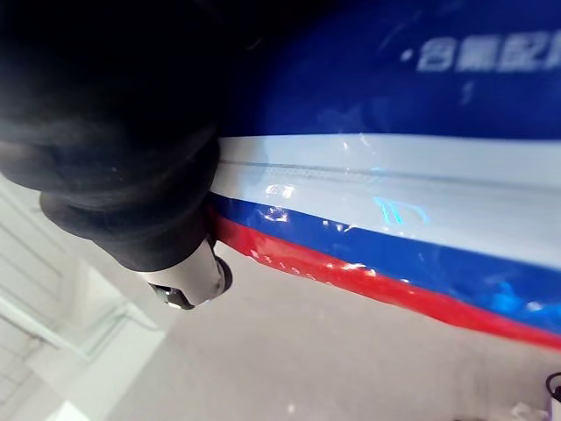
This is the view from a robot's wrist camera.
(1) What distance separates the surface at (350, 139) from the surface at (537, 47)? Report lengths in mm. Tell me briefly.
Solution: Around 30 millimeters.
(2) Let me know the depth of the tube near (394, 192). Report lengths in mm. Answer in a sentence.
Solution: It's 50 millimeters away.
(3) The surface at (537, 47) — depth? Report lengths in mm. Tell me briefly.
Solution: Looks like 37 millimeters.
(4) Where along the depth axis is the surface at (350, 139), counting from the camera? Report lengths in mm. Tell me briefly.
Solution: Maybe 56 millimeters.
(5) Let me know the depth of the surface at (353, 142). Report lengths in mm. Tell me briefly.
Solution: 55 millimeters.
